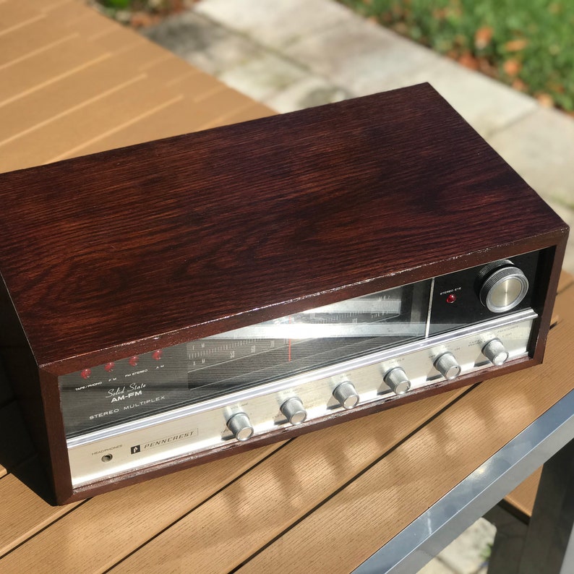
Quick check: the large silver tuning knob at 502,286 wider than 3 inches? Answer: no
What's larger, the silver faceplate at 270,400 or the knob row at 353,395? Answer: the silver faceplate
What is the depth value of the knob row at 353,395? Answer: 42.5 inches
